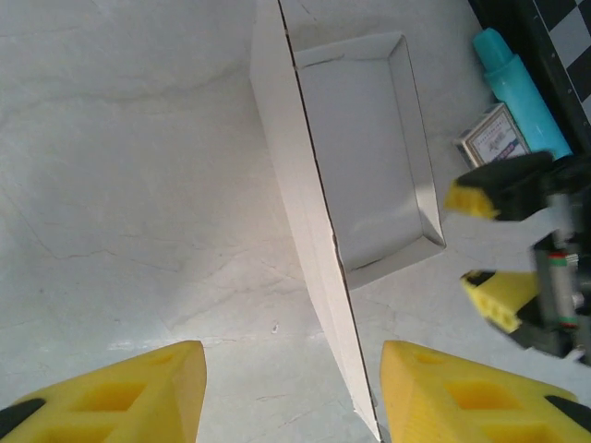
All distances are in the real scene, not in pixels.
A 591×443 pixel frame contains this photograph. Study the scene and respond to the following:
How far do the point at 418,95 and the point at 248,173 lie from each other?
182 millimetres

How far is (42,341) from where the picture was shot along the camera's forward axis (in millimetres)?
284

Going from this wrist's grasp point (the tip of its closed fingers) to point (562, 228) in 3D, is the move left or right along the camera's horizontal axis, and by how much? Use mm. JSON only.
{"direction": "right", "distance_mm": 135}

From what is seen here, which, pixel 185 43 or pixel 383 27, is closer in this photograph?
pixel 185 43

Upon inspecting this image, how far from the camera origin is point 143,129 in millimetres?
282

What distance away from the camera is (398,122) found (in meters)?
0.34

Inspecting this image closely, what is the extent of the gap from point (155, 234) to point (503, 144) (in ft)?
1.13

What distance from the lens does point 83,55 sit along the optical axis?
262 mm

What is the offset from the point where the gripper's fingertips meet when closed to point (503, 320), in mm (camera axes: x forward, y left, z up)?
(143, -139, -29)

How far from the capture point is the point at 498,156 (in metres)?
0.36

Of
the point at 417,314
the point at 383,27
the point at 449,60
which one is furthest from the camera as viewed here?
the point at 417,314

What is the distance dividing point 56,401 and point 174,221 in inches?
9.65

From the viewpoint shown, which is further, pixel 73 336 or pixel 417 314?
pixel 417 314

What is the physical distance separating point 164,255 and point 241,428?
186 mm

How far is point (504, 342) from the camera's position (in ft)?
1.41

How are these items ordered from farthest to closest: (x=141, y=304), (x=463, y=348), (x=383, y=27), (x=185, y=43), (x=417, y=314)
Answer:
(x=463, y=348), (x=417, y=314), (x=383, y=27), (x=141, y=304), (x=185, y=43)

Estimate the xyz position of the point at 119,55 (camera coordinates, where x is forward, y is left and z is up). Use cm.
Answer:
(26.9, 12.8, 12.5)

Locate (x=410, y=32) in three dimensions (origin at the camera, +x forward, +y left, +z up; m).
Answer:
(0.335, -0.112, 0.177)

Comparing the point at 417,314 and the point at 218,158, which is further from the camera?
the point at 417,314

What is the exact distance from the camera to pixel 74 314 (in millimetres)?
287

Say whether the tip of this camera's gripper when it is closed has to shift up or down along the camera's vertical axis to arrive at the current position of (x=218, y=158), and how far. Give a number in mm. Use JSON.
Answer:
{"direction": "up", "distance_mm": 89}

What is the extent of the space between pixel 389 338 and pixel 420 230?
0.387ft

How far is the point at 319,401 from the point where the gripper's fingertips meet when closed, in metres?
0.31

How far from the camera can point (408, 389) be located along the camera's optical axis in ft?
0.24

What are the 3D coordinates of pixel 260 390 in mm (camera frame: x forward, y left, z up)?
(346, 28, -161)

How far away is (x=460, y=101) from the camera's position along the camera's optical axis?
0.36 meters

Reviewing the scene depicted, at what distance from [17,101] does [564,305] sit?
14.51 inches
